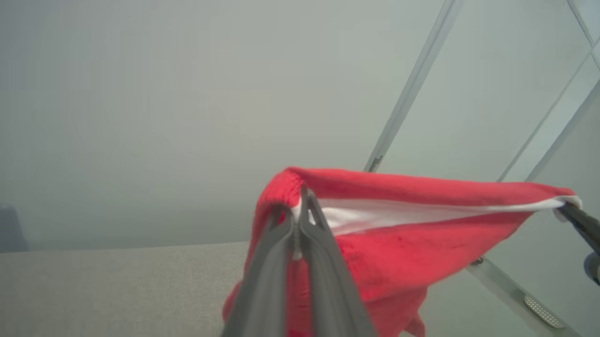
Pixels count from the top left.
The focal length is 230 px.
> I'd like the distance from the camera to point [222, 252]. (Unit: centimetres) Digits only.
38.6
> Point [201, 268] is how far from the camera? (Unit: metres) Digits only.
0.345
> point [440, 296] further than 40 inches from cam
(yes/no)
No
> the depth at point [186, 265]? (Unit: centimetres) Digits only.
34.0
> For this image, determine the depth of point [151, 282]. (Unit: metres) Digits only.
0.298
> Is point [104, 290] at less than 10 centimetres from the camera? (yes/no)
No
